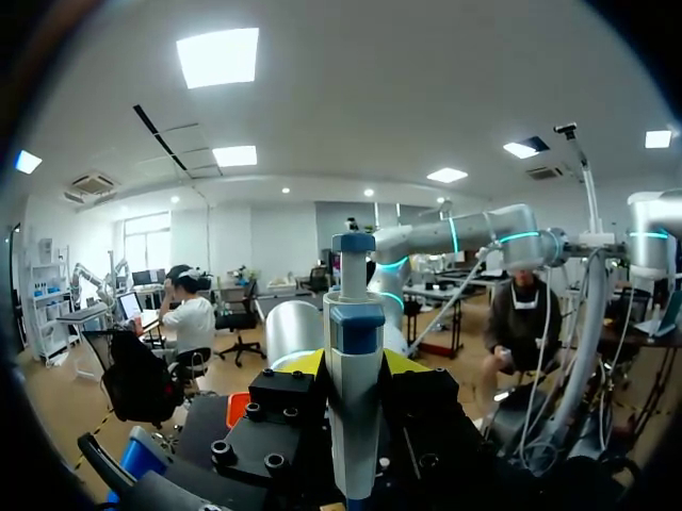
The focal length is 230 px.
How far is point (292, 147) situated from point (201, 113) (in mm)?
1396

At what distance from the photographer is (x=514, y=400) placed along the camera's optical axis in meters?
0.817

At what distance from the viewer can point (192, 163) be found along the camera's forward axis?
2387 millimetres

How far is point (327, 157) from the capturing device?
3104 millimetres

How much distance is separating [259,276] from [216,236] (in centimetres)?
136.6

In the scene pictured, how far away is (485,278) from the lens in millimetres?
2937

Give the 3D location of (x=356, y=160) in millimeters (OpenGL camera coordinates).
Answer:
(74, 1682, -3308)

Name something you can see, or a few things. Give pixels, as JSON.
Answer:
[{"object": "pipette", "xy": [352, 352]}]

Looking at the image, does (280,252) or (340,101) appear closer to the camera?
(340,101)

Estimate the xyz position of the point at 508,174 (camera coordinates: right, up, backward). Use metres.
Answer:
(3.156, 1.860, -3.470)

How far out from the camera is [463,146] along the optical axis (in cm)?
264.8

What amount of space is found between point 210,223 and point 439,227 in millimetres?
5213

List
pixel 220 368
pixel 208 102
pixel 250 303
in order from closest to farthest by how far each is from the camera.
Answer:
pixel 208 102 → pixel 220 368 → pixel 250 303

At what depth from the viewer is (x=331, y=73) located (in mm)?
1327

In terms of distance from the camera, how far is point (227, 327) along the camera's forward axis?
220.8 centimetres

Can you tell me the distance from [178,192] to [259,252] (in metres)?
2.329

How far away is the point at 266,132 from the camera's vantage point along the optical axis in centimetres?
215.3

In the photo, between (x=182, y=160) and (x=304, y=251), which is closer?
(x=182, y=160)
